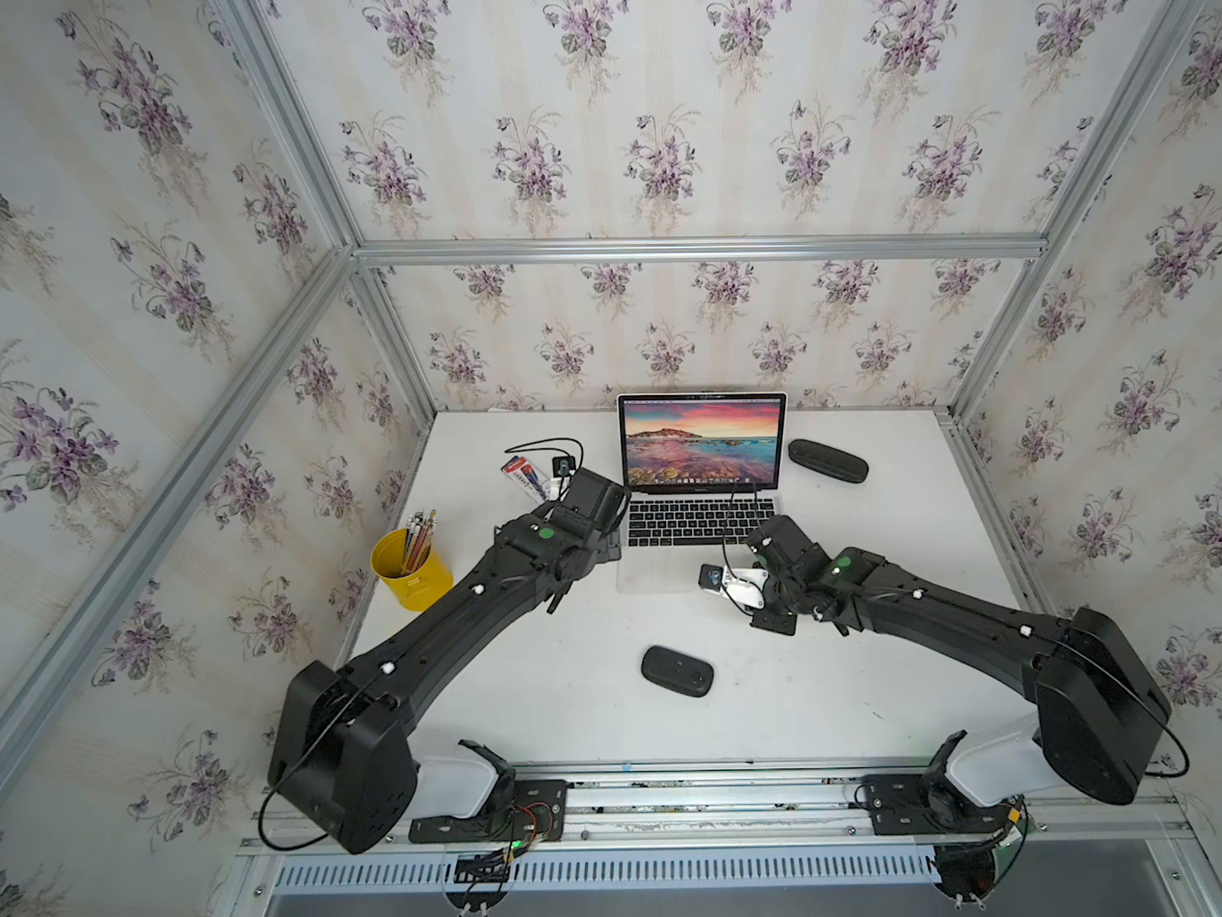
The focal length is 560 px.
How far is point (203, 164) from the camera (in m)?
0.677
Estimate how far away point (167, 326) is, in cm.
64.1
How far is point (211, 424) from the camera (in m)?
0.666
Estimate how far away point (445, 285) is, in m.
1.049
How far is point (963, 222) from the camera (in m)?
0.964
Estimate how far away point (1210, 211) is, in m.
0.725
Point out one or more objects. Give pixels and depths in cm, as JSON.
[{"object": "black oblong case", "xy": [837, 463], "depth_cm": 110.3}, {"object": "yellow pencil cup", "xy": [386, 553], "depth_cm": 89.4}, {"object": "pencils in cup", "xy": [422, 524], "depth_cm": 83.7}]
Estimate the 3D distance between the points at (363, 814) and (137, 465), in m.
0.477
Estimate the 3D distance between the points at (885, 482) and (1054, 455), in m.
0.292
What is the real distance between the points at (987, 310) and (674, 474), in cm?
68.6
